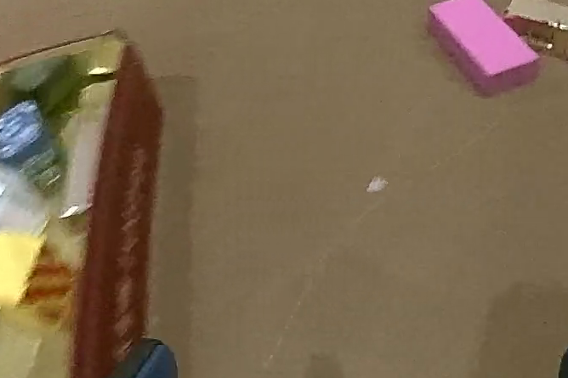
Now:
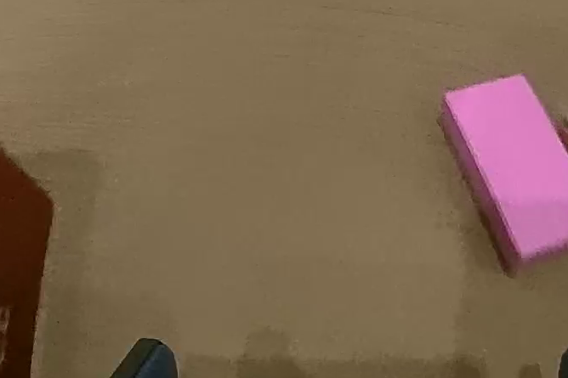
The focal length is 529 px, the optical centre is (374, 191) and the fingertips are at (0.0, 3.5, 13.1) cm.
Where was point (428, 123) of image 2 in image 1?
[419, 25]
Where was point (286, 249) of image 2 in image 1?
[334, 108]
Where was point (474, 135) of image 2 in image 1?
[448, 23]
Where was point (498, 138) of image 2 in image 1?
[464, 25]
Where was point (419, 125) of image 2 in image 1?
[413, 30]
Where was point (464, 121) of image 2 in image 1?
[441, 17]
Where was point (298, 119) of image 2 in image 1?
[331, 36]
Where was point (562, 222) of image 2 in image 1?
[512, 60]
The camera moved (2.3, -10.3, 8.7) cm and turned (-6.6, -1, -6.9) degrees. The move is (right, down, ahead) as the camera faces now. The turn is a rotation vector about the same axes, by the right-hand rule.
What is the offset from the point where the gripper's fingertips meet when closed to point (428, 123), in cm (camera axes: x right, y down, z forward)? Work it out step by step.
Match in image 1: (419, 25)
Lens distortion: small
With the camera's turn undone = (419, 25) rotated by (6.6, 1, 6.9) degrees = (455, -37)
Disparity in y = -37 - 123 = -160 px
Pixels from centre = -37 - 191 = -228 px
Depth = (focal length · move down - pixels from centre · move ahead) / disparity = (529 · (-10.3) - (-228) · 8.7) / (-160) = (-5448.7 - (-1983.6)) / (-160) = -3465.1 / (-160) = 21.7 cm
Right of the camera = (x - centre x) · depth / focal length = (428 - 374) · 21.7 / 529 = 2.2 cm
Down from the camera = (y - centre y) · depth / focal length = (123 - 191) · 21.7 / 529 = -2.8 cm
From the fingertips = (right, down, depth) - fingertips = (2.2, -2.8, 21.7) - (0.0, 3.5, 13.1) = (2.2, -6.3, 8.6) cm
Would the fingertips close on that exact spot? no
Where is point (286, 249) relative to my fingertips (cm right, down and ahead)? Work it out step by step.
Match in image 1: (334, 108)
Lens distortion: small
With the camera's turn undone = (334, 108) rotated by (6.6, 1, 6.9) degrees = (357, 41)
Disparity in y = 41 - 249 = -208 px
Pixels from centre = 41 - 191 = -150 px
Depth = (focal length · move down - pixels from centre · move ahead) / disparity = (529 · (-10.3) - (-150) · 8.7) / (-208) = (-5448.7 - (-1305)) / (-208) = -4143.7 / (-208) = 19.9 cm
Right of the camera = (x - centre x) · depth / focal length = (286 - 374) · 19.9 / 529 = -3.3 cm
Down from the camera = (y - centre y) · depth / focal length = (249 - 191) · 19.9 / 529 = 2.2 cm
From the fingertips = (right, down, depth) - fingertips = (-3.3, 2.2, 19.9) - (0.0, 3.5, 13.1) = (-3.3, -1.3, 6.8) cm
Would the fingertips close on that exact spot? no
